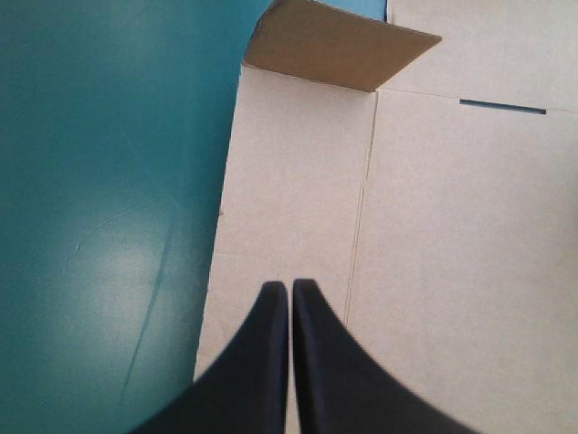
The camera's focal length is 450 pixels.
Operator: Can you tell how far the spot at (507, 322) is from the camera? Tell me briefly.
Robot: 0.312 m.
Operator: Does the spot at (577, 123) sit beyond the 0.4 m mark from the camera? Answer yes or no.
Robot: No
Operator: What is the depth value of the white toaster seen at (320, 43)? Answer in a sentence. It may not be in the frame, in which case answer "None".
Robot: None
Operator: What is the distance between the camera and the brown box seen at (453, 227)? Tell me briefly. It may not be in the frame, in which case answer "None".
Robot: 0.314 m from the camera.
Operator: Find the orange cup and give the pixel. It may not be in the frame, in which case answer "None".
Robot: None
